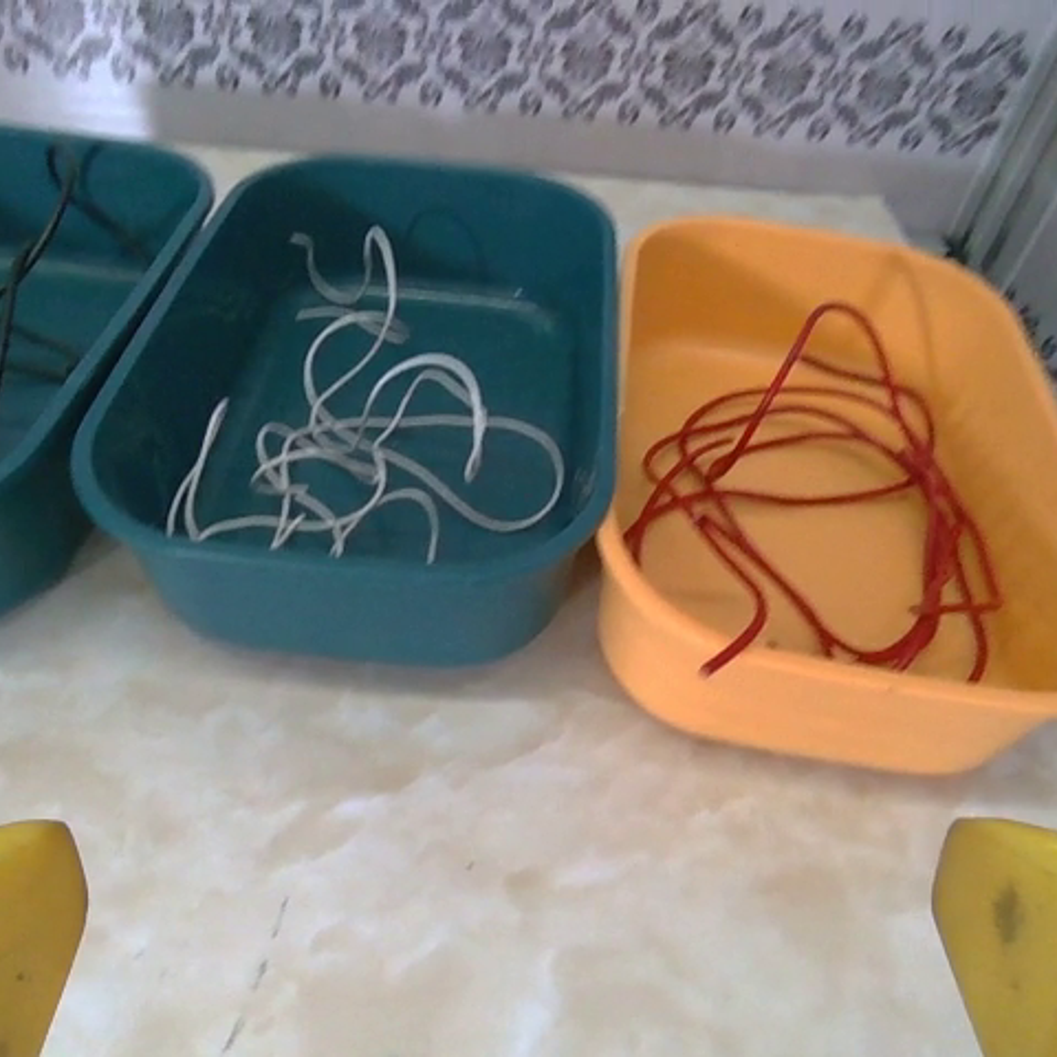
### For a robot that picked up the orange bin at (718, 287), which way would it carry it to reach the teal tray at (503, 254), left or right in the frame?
left

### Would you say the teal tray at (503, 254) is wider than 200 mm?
nope

